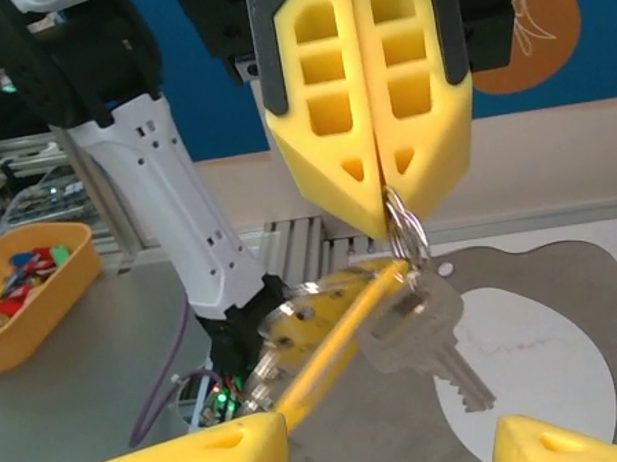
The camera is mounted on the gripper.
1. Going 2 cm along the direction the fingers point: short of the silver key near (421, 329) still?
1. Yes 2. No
1
